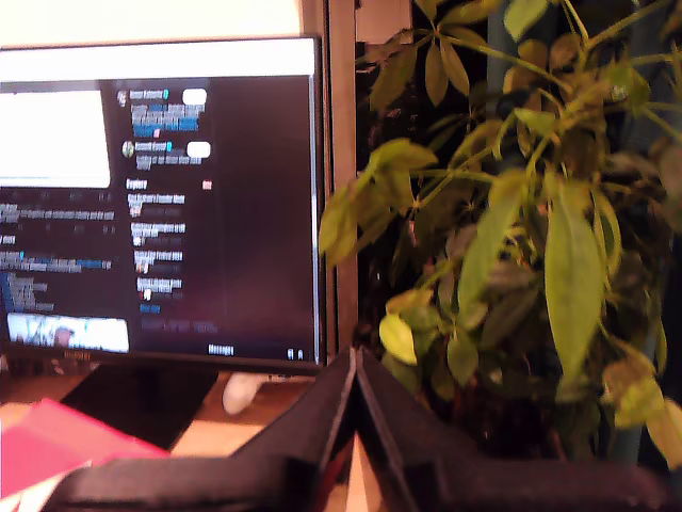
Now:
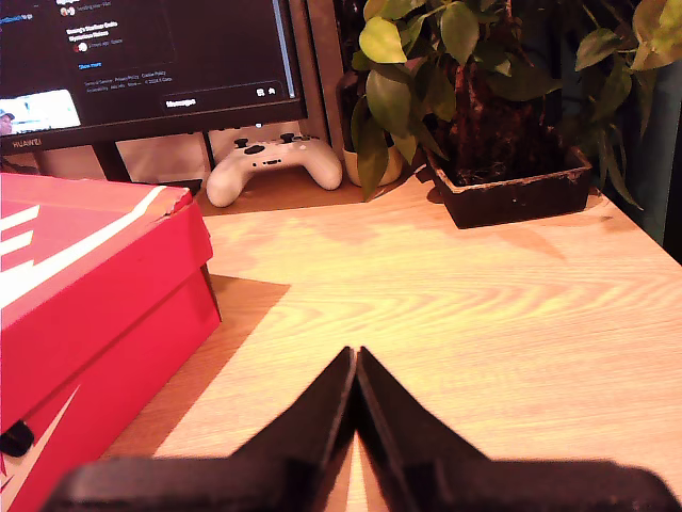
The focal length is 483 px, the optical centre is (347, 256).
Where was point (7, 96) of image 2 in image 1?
[71, 315]
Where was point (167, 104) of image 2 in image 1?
[209, 347]
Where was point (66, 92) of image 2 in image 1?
[123, 322]
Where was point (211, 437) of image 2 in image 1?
out of view
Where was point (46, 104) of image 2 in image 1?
[102, 328]
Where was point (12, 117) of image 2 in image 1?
[72, 333]
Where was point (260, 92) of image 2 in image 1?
[290, 352]
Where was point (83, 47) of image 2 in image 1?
[147, 294]
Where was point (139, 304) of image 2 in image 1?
out of view
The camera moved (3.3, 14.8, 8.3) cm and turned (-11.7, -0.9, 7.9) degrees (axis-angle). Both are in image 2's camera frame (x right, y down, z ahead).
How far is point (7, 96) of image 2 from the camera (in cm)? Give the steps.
Same point in image 1: (71, 315)
Lens distortion: small
With the camera's turn undone = (71, 315) rotated by (11.7, 0.9, -7.9) degrees = (88, 252)
Parallax in y = 252 - 96 = 156 px
Pixels from centre = 252 - 256 = -4 px
Depth = (focal length * move down - pixels from centre * move ahead) / parallax = (483 * 14.8 - (-4) * 8.3) / 156 = (7148.4 - (-33.2)) / 156 = 7181.6 / 156 = 46.0 cm
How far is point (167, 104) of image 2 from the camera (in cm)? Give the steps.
Same point in image 1: (209, 347)
Lens distortion: small
With the camera's turn undone = (209, 347) rotated by (11.7, 0.9, -7.9) degrees = (227, 264)
Parallax in y = 264 - 104 = 160 px
Pixels from centre = 264 - 256 = 8 px
Depth = (focal length * move down - pixels from centre * move ahead) / parallax = (483 * 14.8 - 8 * 8.3) / 160 = (7148.4 - 66.4) / 160 = 7082 / 160 = 44.3 cm
